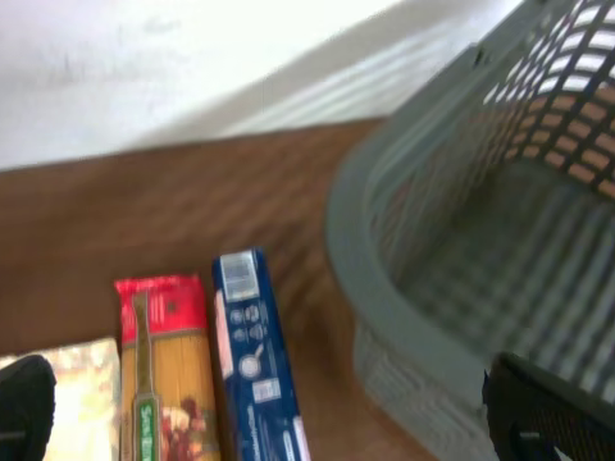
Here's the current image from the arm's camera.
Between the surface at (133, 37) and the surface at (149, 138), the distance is 148 mm.
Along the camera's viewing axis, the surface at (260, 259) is 397 mm out.
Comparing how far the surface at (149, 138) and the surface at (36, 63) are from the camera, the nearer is the surface at (36, 63).
